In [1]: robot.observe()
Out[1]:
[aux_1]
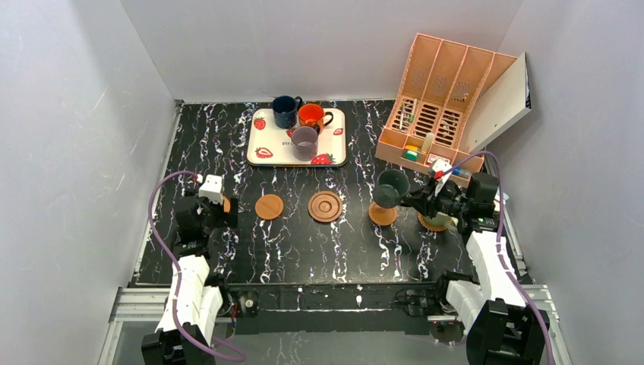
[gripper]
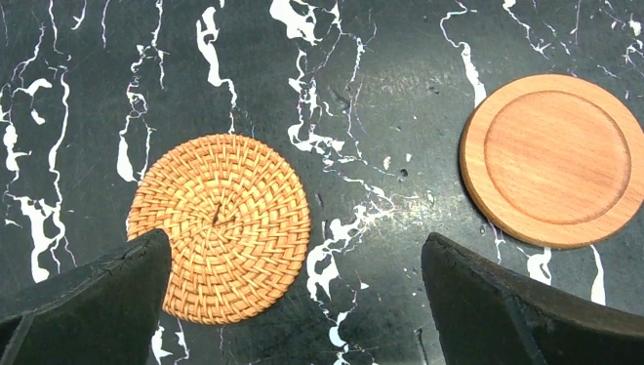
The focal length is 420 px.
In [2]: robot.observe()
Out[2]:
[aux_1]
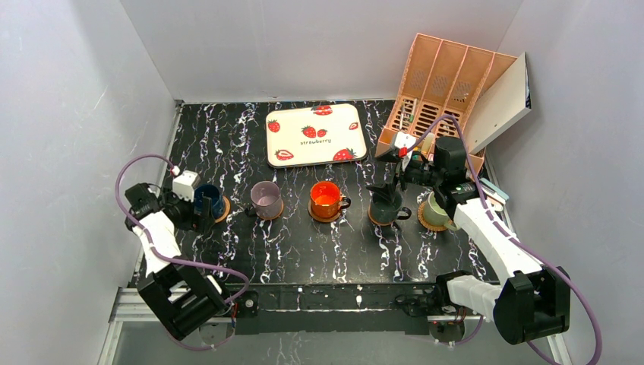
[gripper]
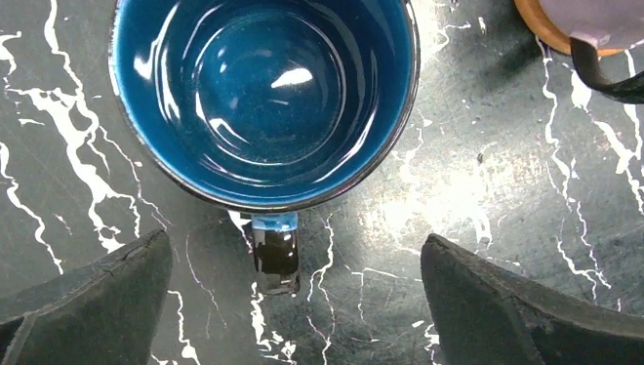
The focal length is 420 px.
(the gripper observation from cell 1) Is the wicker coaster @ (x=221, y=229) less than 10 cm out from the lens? No
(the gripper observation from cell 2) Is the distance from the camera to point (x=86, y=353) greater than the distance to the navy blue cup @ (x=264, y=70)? No
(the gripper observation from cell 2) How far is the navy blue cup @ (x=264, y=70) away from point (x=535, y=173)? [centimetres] 15.3 cm
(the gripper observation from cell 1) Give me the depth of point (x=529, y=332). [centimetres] 8.2 cm
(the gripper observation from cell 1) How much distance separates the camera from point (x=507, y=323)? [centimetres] 9.0 cm
